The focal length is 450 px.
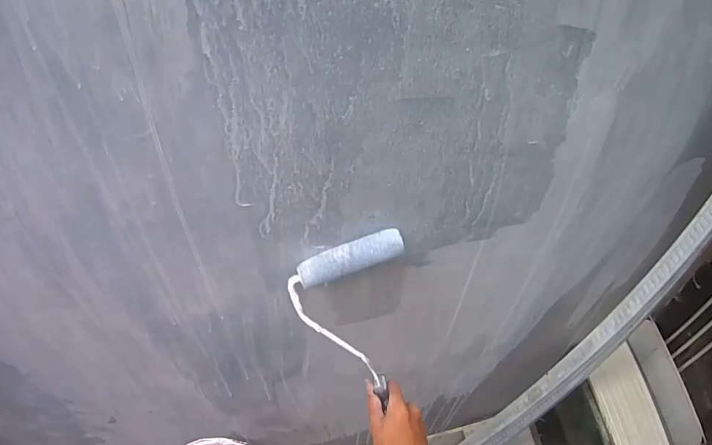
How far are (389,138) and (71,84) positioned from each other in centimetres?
26.9

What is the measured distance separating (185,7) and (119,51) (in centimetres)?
5.8

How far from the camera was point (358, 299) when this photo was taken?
0.570 metres

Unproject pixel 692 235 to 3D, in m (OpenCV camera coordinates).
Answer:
(0.485, -0.001, 0.513)

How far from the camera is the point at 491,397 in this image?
104.3 centimetres

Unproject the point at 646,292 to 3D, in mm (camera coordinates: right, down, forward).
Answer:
(452, 88, 583)

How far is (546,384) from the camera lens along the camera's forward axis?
72.4 cm

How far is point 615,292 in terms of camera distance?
79.0cm

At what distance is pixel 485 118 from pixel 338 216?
0.176 metres

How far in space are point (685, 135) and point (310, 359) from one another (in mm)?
654

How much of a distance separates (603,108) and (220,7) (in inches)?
15.66

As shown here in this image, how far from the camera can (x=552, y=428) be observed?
1.007 m

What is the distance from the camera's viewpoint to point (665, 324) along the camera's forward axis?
84.4 centimetres

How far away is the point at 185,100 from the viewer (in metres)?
0.320

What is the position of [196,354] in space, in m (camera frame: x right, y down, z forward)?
(-0.220, 0.182, 0.580)

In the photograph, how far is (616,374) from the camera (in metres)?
0.881

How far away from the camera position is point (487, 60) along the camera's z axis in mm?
365
